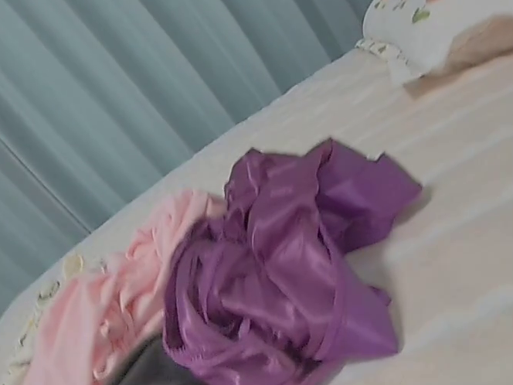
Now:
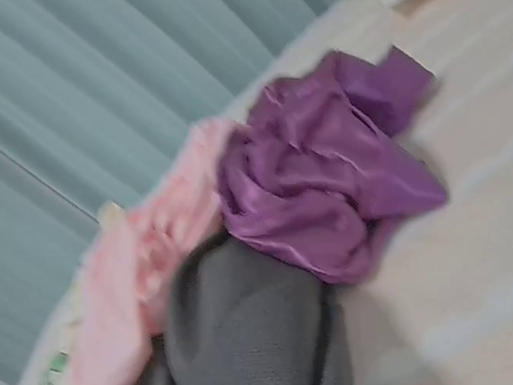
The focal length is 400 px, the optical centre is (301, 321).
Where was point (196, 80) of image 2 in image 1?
[200, 100]
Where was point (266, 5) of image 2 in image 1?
[283, 39]
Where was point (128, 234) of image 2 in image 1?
[89, 303]
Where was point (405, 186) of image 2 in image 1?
[357, 329]
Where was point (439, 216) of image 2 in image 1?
[390, 365]
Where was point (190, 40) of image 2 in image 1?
[202, 59]
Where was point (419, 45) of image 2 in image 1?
[417, 140]
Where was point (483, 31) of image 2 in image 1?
[483, 144]
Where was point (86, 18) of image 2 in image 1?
[104, 15]
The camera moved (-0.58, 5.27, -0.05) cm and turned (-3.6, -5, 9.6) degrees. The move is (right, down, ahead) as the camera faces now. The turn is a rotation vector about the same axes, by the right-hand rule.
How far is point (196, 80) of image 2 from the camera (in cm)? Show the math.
In image 1: (200, 100)
Lens distortion: too large to triangulate
Estimated depth ≈ 127.3 cm
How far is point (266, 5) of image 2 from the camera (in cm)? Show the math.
In image 1: (283, 39)
Lens distortion: too large to triangulate
Estimated depth ≈ 111.6 cm
